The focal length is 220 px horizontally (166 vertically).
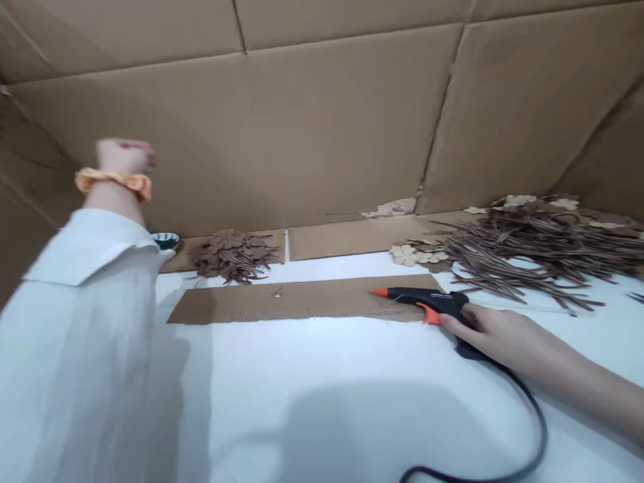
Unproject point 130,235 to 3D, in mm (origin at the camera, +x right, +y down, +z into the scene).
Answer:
(-169, -7, 172)

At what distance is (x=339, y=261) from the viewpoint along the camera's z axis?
0.438m

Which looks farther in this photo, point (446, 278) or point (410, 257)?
point (410, 257)

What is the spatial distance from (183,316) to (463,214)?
0.677m

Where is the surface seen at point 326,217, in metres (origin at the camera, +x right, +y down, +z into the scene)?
(0.009, -0.086, 0.592)

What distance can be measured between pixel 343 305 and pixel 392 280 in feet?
0.365

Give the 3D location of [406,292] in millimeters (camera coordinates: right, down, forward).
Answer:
(119, 98, 329)

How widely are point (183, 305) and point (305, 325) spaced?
0.211m

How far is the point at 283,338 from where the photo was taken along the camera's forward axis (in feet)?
0.944

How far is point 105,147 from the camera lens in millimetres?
233

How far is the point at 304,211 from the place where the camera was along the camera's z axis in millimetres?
586

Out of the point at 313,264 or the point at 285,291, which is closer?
the point at 285,291

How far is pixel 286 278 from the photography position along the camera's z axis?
1.303 feet

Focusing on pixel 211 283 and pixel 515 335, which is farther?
pixel 211 283

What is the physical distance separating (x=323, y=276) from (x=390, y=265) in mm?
126

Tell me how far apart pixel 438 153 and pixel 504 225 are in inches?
9.56

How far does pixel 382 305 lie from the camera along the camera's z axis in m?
0.334

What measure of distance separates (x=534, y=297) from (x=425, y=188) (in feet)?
1.182

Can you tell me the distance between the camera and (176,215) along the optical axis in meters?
0.572

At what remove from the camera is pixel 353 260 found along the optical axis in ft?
1.439

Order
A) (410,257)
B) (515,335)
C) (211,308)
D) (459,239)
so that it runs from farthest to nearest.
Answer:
(459,239)
(410,257)
(211,308)
(515,335)

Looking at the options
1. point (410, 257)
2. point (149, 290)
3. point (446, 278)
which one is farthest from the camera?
point (410, 257)

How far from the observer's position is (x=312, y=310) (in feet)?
1.080
